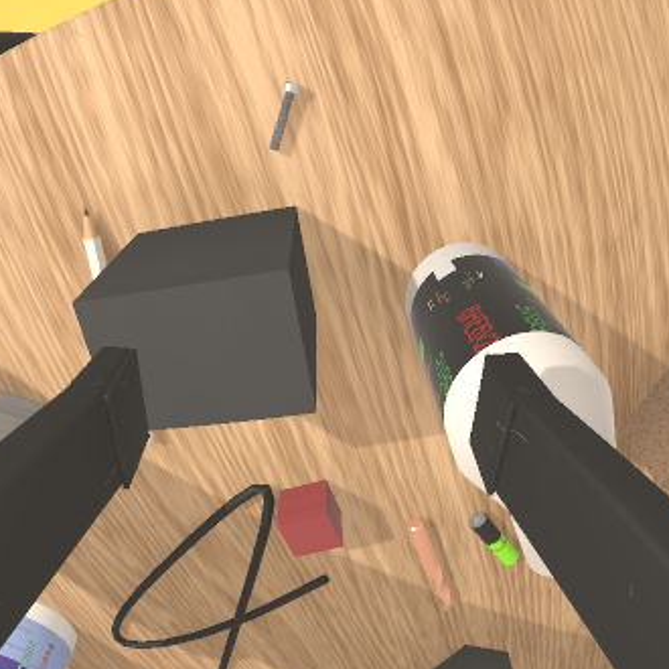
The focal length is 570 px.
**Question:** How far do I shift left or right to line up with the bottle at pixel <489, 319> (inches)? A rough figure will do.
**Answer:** 2 right

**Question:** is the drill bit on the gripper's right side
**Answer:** yes

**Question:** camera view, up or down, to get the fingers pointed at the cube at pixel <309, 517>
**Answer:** down

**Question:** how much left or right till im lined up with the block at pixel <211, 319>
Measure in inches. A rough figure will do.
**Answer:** 1 left

